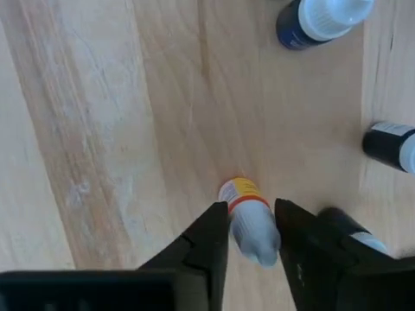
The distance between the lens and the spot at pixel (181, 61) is 111 mm.
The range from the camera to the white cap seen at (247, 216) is 93 mm.
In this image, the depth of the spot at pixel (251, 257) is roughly 87 mm.
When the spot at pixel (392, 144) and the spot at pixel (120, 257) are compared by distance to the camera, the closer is the spot at pixel (392, 144).
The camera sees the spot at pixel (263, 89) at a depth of 117 mm.
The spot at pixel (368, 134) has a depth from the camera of 124 mm.
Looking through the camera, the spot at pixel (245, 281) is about 142 mm away.
